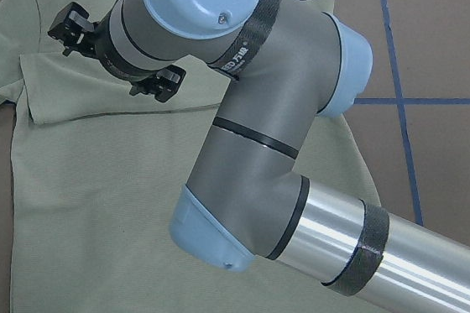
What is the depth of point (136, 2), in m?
0.459
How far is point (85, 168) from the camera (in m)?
0.856
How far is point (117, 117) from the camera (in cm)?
88.6
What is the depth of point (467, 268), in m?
0.456
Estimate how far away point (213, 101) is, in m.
0.897
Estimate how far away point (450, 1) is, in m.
0.972
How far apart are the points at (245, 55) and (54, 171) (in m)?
0.471
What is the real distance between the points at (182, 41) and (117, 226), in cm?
42.7
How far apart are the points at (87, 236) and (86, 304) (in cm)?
9.4
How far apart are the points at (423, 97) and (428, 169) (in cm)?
11.9
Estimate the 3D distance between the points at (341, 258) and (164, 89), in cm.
27.5
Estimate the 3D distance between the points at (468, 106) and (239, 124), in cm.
60.6
